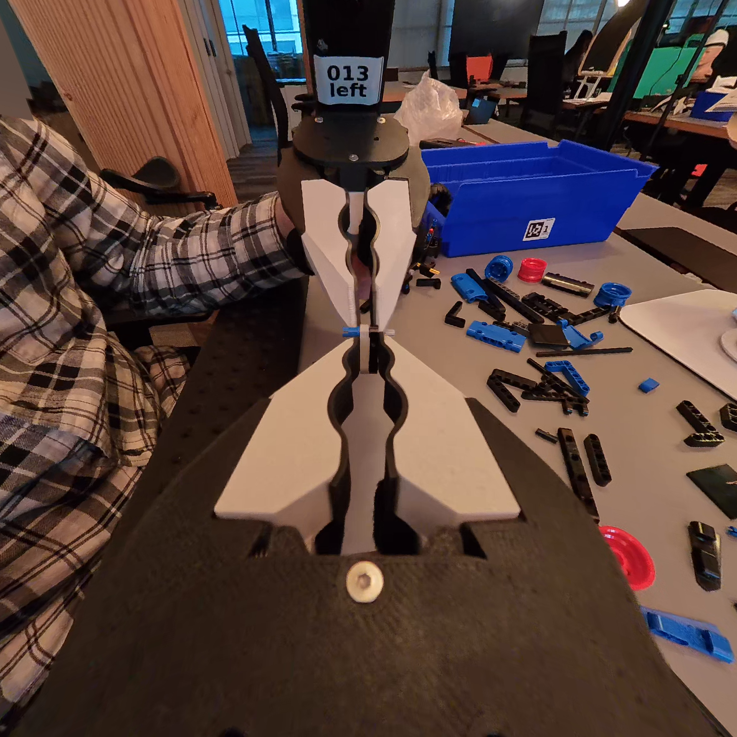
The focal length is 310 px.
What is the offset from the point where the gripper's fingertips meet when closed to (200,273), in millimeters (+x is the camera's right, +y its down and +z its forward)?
(-172, -83, 164)

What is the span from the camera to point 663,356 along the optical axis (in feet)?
1.001

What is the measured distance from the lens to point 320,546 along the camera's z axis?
194 millimetres

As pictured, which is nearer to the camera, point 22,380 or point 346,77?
point 346,77

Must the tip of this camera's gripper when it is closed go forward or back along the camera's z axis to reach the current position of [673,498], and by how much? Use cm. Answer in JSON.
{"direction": "forward", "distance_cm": 5.5}

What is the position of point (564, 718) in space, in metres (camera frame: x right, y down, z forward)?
(0.024, 0.042, 0.037)

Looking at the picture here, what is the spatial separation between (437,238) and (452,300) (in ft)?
0.355

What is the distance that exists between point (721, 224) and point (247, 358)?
244.1 cm

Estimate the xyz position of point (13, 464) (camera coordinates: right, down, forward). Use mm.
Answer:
(-213, 58, 185)

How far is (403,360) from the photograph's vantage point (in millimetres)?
112

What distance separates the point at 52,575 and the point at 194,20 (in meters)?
5.561

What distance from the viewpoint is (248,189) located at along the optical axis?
3.405 m

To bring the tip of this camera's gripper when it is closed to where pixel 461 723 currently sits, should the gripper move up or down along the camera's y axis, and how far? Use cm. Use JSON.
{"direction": "down", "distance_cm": 5.7}

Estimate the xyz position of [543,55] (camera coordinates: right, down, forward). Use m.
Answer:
(1.099, -1.970, 1.943)

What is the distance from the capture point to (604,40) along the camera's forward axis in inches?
86.14

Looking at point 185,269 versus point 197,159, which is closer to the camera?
point 185,269

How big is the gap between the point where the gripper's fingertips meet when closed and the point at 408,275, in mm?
262

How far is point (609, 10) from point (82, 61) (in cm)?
775.7

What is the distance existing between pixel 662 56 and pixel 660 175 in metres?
0.771

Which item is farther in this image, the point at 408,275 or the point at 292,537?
the point at 408,275

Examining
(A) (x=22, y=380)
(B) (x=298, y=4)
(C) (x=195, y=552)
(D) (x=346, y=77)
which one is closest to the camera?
(C) (x=195, y=552)

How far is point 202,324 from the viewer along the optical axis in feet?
1.950

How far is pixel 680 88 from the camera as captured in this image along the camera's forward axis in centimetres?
150.7

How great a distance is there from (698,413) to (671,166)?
2.740 m

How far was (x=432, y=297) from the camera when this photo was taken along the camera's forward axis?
391 millimetres

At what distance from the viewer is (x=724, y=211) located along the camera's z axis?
1714 mm

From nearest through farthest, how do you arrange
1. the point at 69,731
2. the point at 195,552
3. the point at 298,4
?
1. the point at 69,731
2. the point at 195,552
3. the point at 298,4
